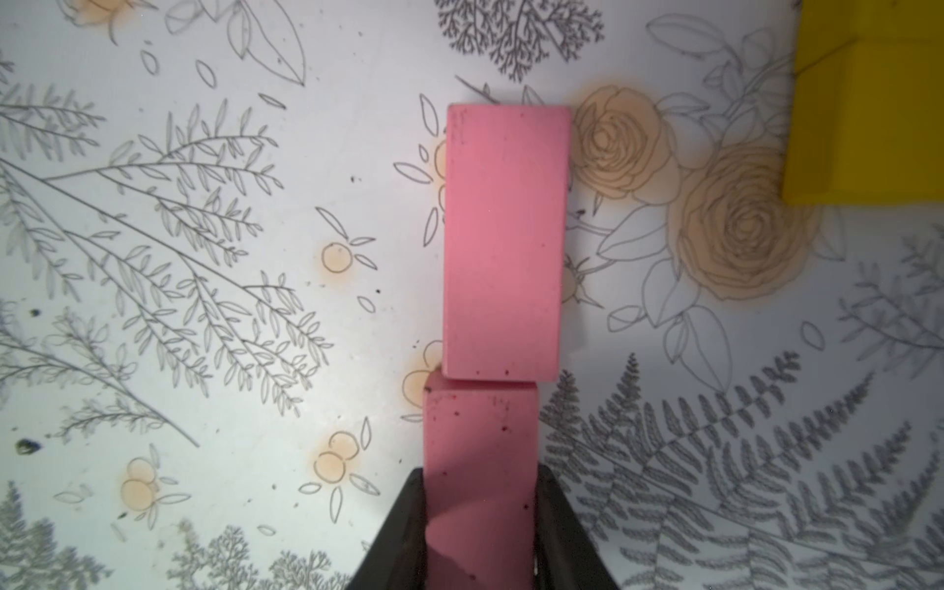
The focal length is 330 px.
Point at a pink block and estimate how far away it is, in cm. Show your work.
Position in the image: (481, 449)
Endpoints: (424, 481), (536, 481)
Span in the image = 536 − 424 = 112 px
True span ≈ 2.8 cm
Depth = focal length × true span / span in the image = 330 × 2.8 / 112 = 8.2 cm
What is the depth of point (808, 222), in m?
0.091
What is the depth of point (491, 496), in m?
0.083
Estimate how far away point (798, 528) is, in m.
0.100
